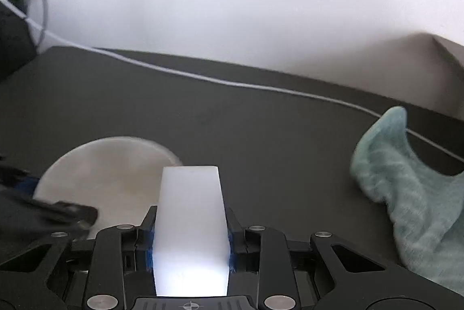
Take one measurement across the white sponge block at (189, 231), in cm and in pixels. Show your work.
True span ≈ 2.7 cm
Edge pixels: (154, 231), (228, 231)
Apparent span = 228 − 154 = 74 px
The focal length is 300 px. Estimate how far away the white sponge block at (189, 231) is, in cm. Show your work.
Distance from the camera = focal length × true span / apparent span = 300 × 2.7 / 74 = 10.9 cm
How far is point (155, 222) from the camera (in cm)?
11.1
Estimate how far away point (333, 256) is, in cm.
7.5
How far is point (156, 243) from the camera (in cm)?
10.4
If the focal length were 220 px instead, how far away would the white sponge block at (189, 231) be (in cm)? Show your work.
Distance from the camera = focal length × true span / apparent span = 220 × 2.7 / 74 = 8.0 cm
